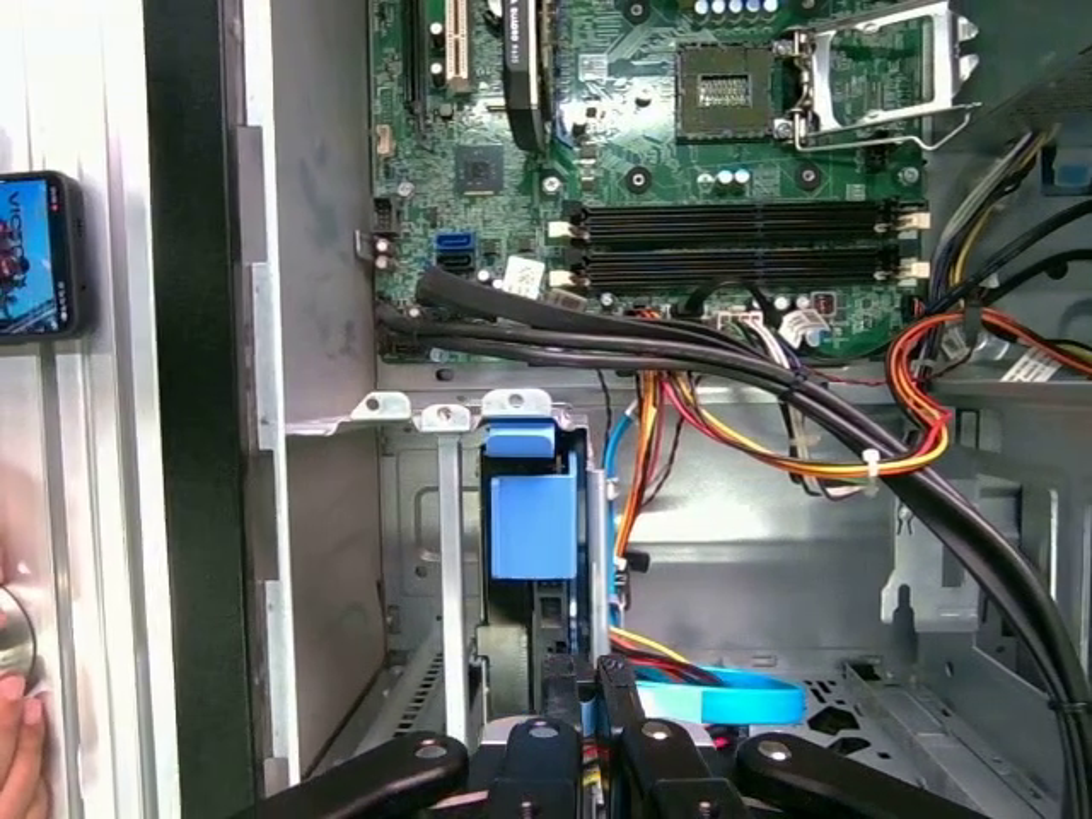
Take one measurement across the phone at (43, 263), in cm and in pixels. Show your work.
True size ≈ 7.9 cm
Endpoints: (43, 171), (43, 338)
Apparent size = 338 − 171 = 167 px
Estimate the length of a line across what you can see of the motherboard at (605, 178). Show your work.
True size ≈ 24.5 cm
Endpoints: (372, 178), (923, 178)
Apparent size = 923 − 372 = 551 px
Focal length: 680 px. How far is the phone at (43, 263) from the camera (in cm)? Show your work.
Distance = focal length × true size / apparent size = 680 × 7.9 / 167 = 32.2 cm
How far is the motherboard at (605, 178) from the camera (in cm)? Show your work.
Distance = focal length × true size / apparent size = 680 × 24.5 / 551 = 30.2 cm
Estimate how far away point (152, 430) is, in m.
0.335
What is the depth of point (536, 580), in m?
0.174
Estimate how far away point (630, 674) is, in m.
0.146
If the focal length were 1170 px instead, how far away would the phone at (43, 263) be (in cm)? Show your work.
Distance = focal length × true size / apparent size = 1170 × 7.9 / 167 = 55.3 cm
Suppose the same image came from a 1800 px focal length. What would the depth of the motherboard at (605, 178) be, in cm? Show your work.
Distance = focal length × true size / apparent size = 1800 × 24.5 / 551 = 80.0 cm
